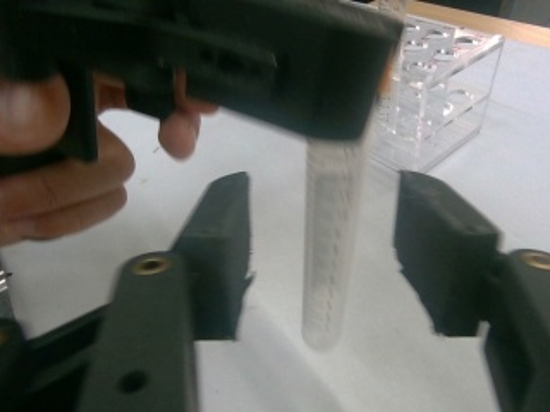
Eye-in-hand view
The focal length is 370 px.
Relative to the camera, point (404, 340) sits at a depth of 18 centimetres.
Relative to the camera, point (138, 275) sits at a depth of 7 centimetres.
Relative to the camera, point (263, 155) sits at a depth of 30 centimetres.
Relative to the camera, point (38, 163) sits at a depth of 13 centimetres.
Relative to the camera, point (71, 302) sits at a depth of 22 centimetres.
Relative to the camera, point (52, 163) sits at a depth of 13 centimetres.
